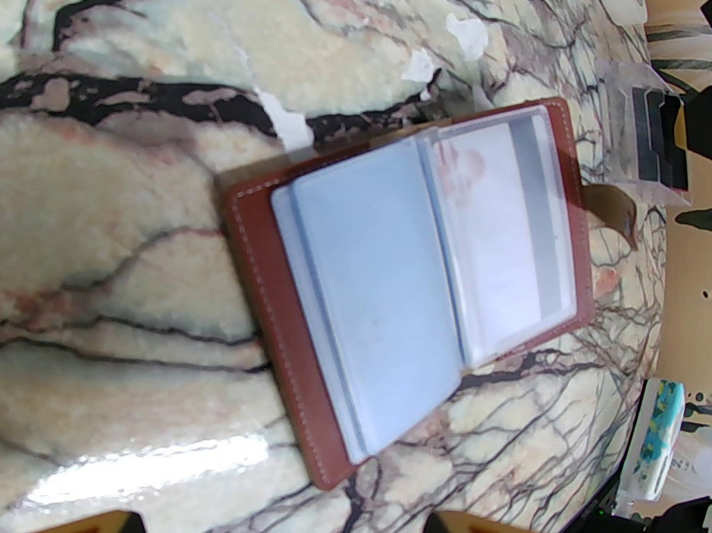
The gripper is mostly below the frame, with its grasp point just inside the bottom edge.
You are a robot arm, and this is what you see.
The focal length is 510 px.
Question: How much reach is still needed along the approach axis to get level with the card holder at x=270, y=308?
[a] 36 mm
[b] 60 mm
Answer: b

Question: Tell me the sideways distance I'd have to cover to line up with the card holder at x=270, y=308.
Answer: Right by 4 mm

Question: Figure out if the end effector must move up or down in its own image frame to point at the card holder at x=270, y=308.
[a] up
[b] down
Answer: a

